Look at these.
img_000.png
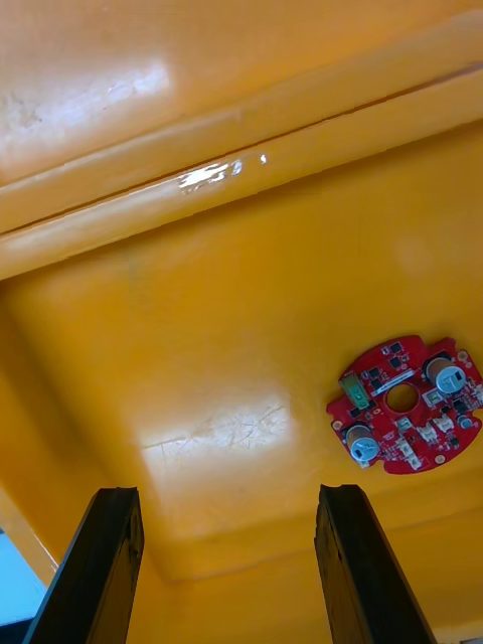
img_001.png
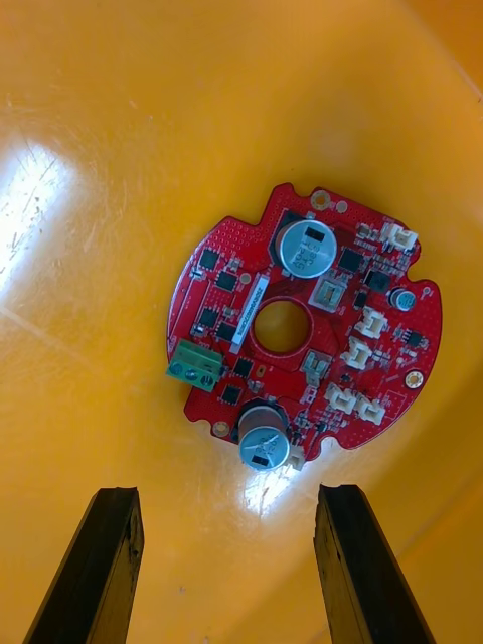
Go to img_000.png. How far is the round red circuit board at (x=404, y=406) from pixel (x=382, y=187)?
about 5.2 in

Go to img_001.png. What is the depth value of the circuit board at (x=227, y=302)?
about 5.1 in

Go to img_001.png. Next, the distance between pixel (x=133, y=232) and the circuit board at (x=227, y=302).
about 1.5 in

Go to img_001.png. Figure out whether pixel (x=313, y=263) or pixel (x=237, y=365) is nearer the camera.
pixel (x=313, y=263)

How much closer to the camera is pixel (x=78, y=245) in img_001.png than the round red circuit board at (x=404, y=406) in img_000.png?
4.8 in

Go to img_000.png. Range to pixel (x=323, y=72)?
about 4.9 in

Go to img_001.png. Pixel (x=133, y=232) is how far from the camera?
about 4.9 in

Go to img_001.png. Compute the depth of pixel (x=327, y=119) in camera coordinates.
about 4.8 in

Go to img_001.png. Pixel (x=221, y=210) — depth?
about 4.9 in

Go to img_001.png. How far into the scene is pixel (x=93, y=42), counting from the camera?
about 4.2 in

